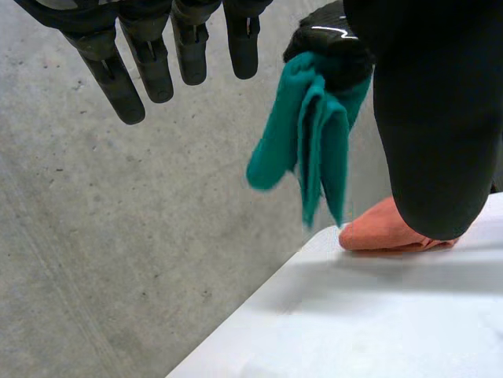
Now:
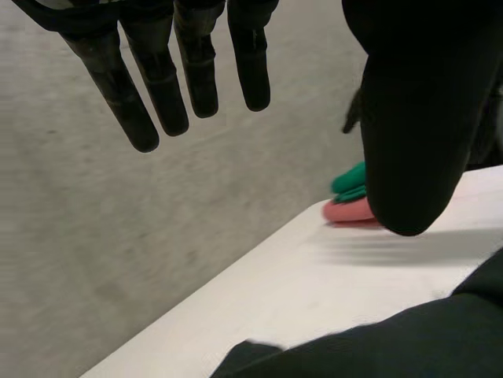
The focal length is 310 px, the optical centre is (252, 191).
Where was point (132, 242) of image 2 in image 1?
[146, 284]
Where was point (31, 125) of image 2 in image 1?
[37, 163]
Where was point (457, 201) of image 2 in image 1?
[484, 227]
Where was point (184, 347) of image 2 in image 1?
out of view
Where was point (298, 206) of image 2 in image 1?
[306, 233]
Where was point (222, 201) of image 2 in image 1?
[233, 233]
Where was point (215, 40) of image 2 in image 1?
[219, 70]
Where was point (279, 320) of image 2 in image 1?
[326, 366]
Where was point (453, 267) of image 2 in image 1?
out of view
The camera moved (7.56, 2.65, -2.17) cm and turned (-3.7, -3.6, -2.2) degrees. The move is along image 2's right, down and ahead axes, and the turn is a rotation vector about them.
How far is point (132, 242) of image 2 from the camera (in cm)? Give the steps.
Same point in image 1: (146, 284)
Lens distortion: small
Without the rotation = (146, 284) rotated by (3.7, 3.6, 2.2) degrees = (166, 257)
Parallax in x = 166 - 132 = 34 px
Pixels from centre = 166 - 252 = -86 px
Depth = (focal length * move right - pixels from centre * move ahead) / parallax = (310 * 7.56 - (-86) * (-2.17)) / 34 = (2343.6 - 186.62) / 34 = 2156.98 / 34 = 63.4 cm
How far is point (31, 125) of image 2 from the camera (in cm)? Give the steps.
Same point in image 1: (37, 163)
Lens distortion: small
Without the rotation = (37, 163) rotated by (3.7, 3.6, 2.2) degrees = (65, 137)
Parallax in x = 65 - 31 = 34 px
Pixels from centre = 65 - 252 = -187 px
Depth = (focal length * move right - pixels from centre * move ahead) / parallax = (310 * 7.56 - (-187) * (-2.17)) / 34 = (2343.6 - 405.79) / 34 = 1937.81 / 34 = 57.0 cm
